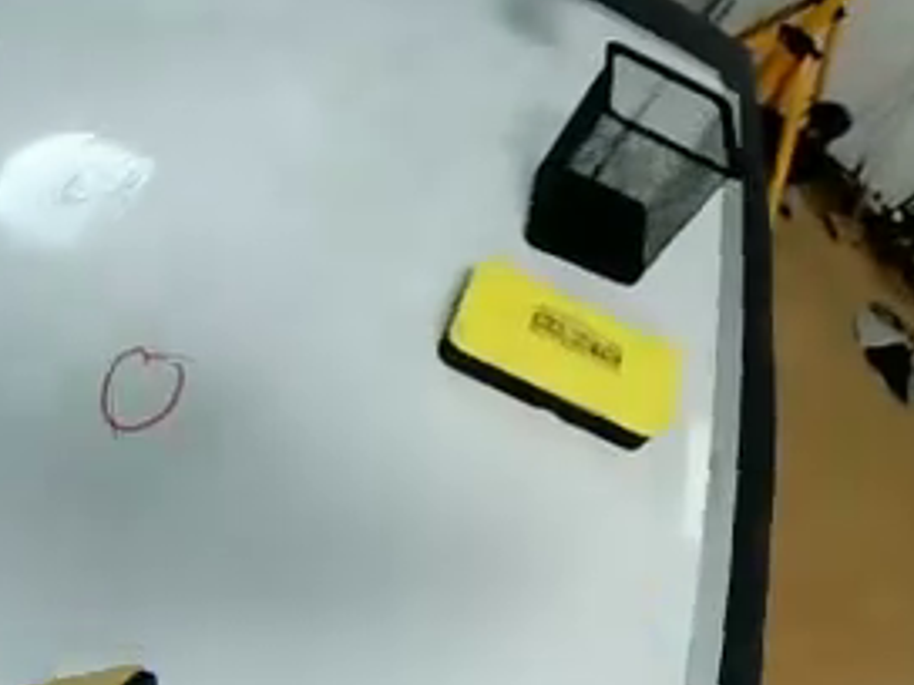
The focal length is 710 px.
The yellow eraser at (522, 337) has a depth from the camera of 31.0 centimetres.
